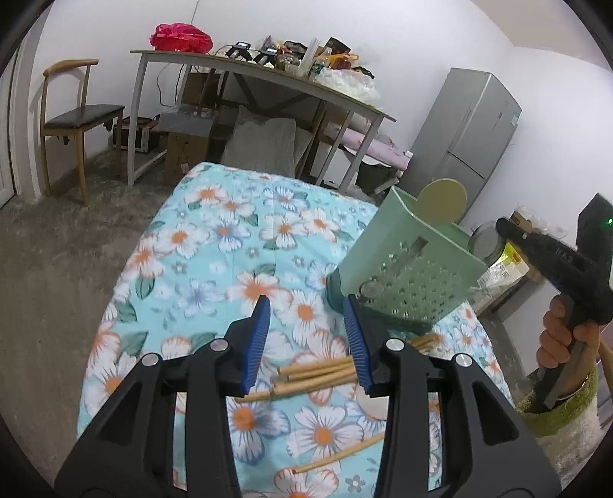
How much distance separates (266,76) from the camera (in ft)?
2.445

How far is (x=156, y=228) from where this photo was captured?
0.253m

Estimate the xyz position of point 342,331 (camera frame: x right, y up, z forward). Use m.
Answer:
(0.037, -0.094, 0.239)

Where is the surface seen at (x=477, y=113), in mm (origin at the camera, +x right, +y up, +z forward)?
(1406, 1078, 1343)

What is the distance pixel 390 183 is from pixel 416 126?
69.3 cm

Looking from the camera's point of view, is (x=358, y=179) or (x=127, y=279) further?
(x=358, y=179)

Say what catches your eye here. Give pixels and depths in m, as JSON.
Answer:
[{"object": "floral-clothed table", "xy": [214, 245], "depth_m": 0.267}, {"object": "green utensil holder", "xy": [409, 264], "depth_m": 0.212}]

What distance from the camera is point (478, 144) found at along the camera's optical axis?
1522mm

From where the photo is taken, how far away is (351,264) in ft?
0.845

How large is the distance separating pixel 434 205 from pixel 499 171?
241.3 cm

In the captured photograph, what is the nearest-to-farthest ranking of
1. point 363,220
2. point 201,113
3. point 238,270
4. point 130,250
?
point 238,270 → point 363,220 → point 130,250 → point 201,113

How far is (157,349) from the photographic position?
5.82 inches

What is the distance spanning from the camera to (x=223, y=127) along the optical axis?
1.189m

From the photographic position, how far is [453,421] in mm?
45

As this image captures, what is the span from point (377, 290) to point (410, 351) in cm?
17.5

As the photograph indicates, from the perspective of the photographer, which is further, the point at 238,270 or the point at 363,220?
the point at 363,220

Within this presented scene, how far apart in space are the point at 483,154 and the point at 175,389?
239.7cm

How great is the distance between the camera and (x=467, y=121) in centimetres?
141.7
